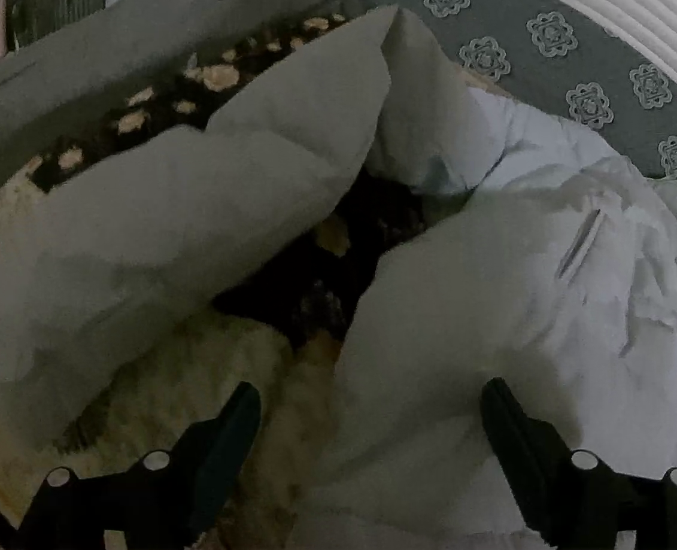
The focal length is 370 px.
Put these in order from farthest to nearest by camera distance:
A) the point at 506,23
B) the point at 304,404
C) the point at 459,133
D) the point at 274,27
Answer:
1. the point at 506,23
2. the point at 274,27
3. the point at 459,133
4. the point at 304,404

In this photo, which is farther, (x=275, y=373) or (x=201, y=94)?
(x=201, y=94)

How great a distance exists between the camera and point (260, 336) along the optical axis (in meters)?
0.19

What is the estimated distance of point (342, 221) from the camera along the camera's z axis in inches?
10.12

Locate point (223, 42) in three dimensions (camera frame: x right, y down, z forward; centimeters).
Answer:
(-14.0, -27.5, 36.2)

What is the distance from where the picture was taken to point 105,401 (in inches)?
6.17

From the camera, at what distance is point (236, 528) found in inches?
5.29

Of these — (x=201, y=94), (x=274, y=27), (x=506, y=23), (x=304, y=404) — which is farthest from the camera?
(x=506, y=23)

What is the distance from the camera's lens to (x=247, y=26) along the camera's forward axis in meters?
0.38

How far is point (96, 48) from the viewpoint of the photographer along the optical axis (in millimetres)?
240

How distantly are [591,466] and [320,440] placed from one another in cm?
12.9

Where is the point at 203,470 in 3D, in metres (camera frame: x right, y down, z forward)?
(-0.033, 0.045, 0.074)

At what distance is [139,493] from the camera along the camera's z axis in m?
0.06

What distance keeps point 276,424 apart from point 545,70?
2.234 feet

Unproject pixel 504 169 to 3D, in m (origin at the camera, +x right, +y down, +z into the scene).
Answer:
(0.141, -0.093, 0.288)

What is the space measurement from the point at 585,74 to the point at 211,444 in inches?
28.76

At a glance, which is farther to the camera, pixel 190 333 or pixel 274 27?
pixel 274 27

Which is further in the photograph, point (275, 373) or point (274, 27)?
point (274, 27)

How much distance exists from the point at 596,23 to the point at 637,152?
25.6 cm

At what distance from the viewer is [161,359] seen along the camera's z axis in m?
0.18

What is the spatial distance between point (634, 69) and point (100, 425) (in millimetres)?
832

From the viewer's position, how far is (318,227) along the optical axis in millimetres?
248

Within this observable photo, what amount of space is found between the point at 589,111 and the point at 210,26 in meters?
0.61
